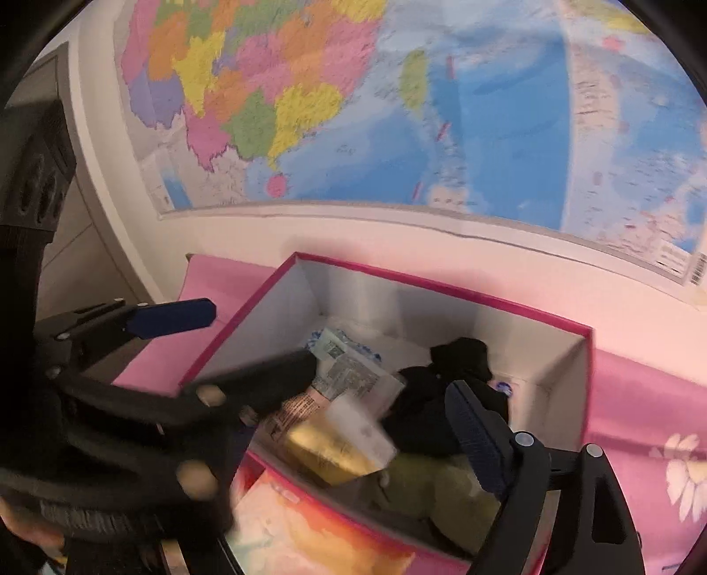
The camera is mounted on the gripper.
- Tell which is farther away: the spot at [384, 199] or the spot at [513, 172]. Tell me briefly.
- Farther: the spot at [384, 199]
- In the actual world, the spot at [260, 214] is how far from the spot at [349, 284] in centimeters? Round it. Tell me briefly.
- Just about 16 cm.
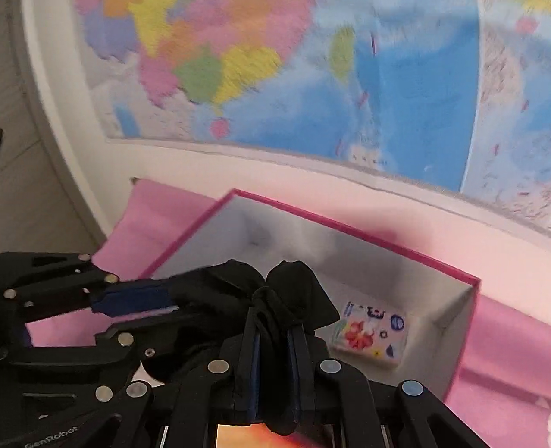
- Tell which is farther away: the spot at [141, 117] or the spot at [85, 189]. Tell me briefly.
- Farther: the spot at [85, 189]
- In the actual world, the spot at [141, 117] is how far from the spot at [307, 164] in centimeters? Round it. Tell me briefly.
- Just about 34 cm.
